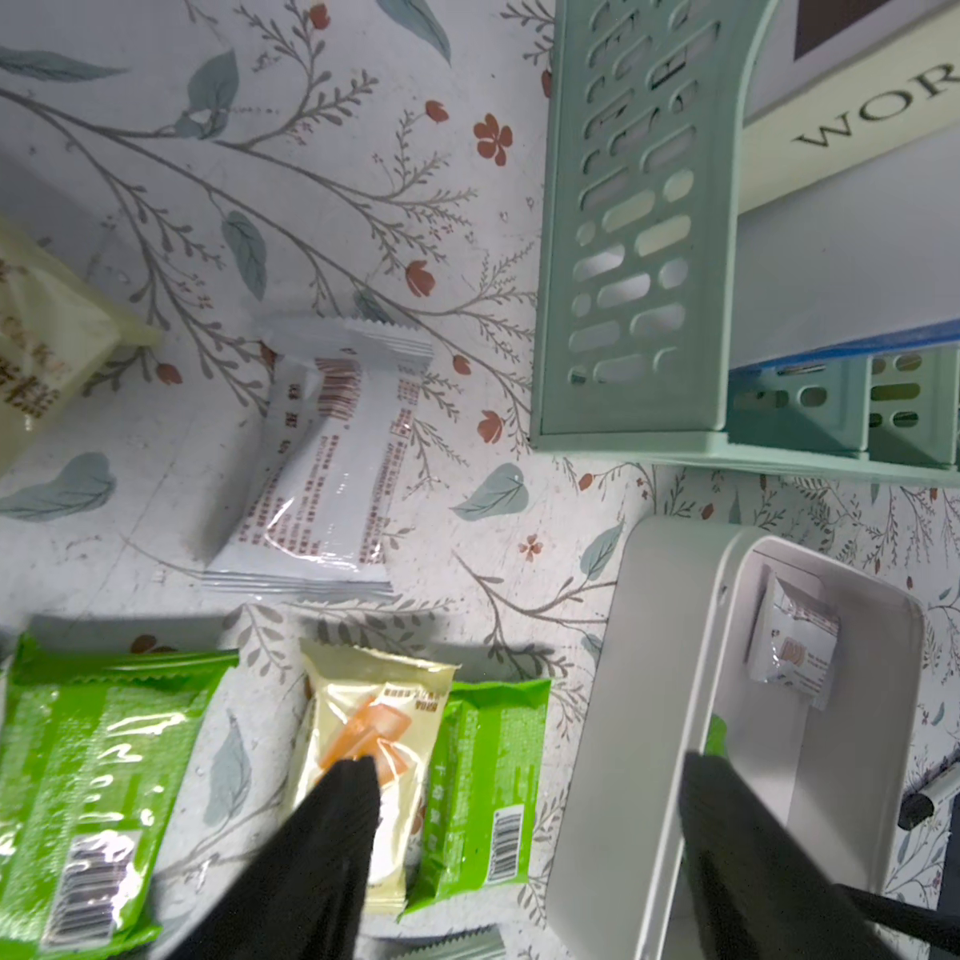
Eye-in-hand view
Figure out the distance from the fingertips to the yellow packet at x=373, y=730. I need it in cm. Answer in JSON.
=> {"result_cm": 9.1}
